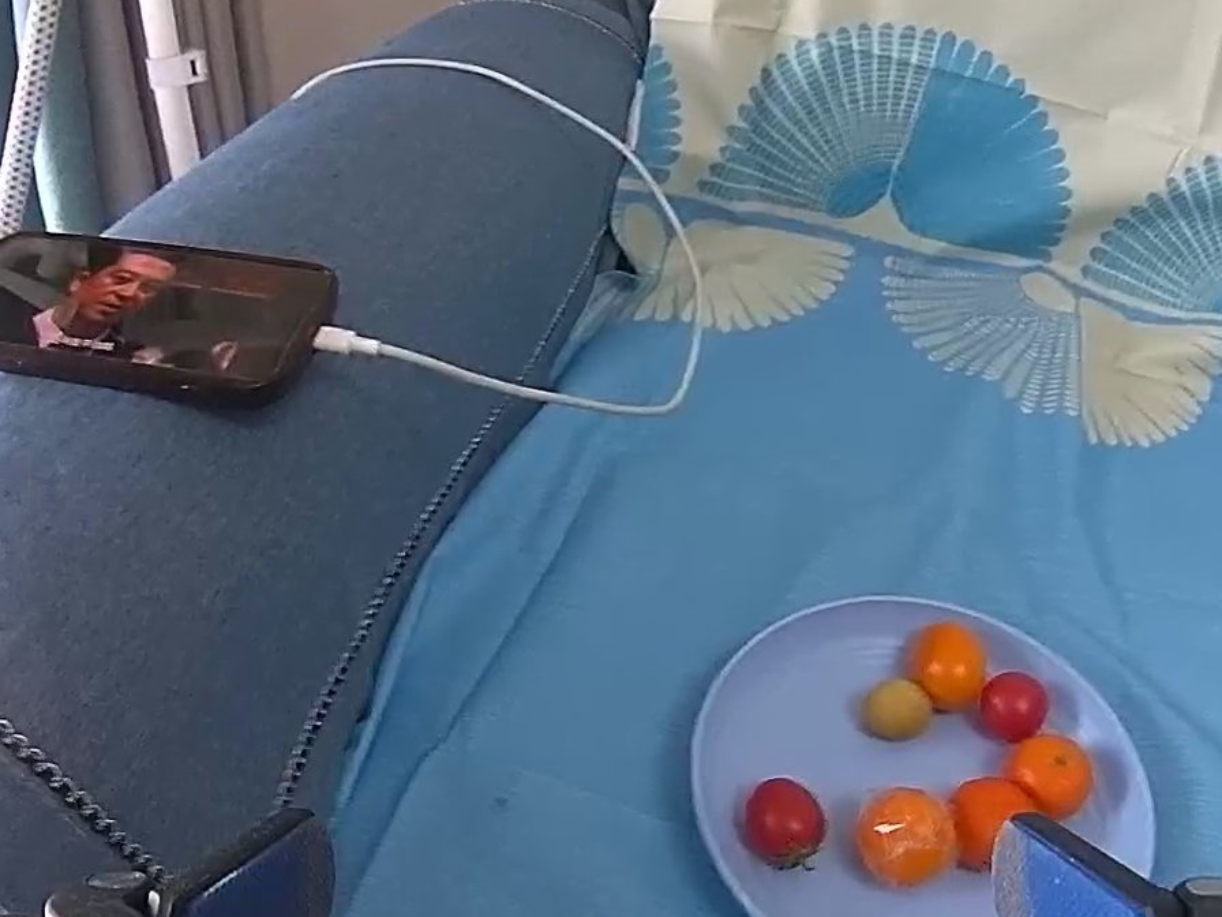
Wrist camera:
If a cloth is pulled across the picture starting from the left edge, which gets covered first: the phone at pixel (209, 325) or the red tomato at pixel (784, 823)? the phone
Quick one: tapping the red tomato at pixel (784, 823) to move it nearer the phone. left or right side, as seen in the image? right
